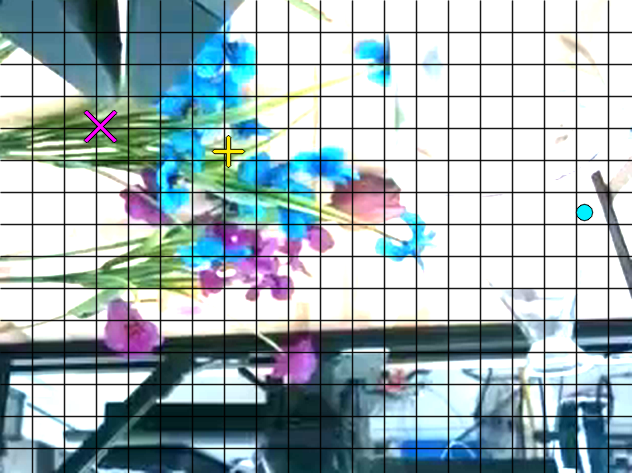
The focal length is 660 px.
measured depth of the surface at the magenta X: 362 millimeters
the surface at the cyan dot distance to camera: 550 millimeters
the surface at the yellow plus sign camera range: 381 millimeters
